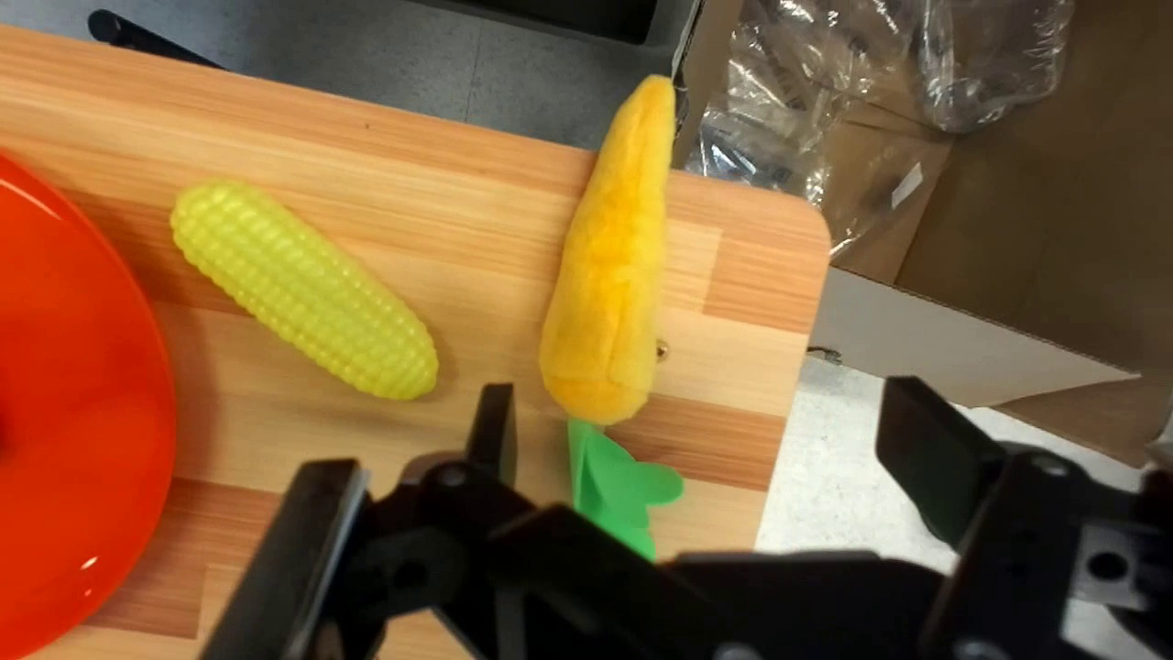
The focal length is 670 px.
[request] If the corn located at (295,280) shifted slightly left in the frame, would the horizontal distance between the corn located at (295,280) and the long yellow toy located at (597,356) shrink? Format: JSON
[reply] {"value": "no"}
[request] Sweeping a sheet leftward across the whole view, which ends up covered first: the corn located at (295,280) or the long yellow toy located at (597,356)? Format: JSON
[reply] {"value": "the long yellow toy"}
